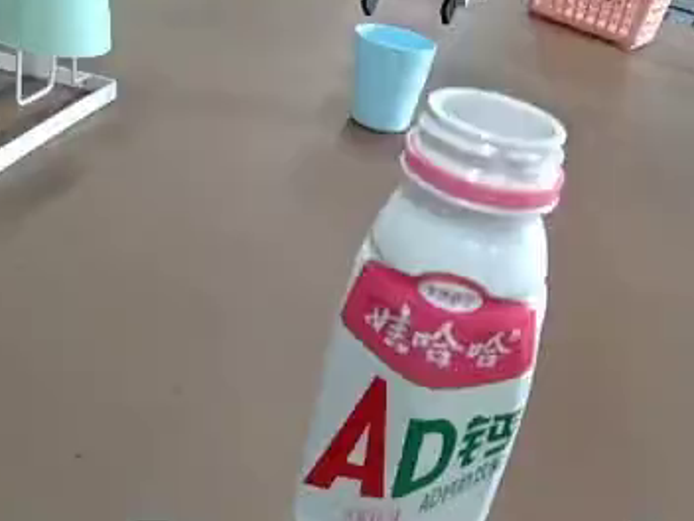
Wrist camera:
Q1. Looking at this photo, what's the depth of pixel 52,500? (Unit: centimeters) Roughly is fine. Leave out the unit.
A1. 31

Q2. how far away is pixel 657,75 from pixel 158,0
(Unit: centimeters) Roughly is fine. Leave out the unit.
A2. 77

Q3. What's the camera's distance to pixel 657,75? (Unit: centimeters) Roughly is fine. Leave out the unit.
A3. 120

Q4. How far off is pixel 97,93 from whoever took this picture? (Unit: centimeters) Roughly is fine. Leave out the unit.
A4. 64

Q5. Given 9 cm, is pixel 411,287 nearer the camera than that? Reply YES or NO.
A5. NO

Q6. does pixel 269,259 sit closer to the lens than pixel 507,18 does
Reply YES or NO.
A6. YES

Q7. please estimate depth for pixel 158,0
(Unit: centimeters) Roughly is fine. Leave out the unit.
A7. 97

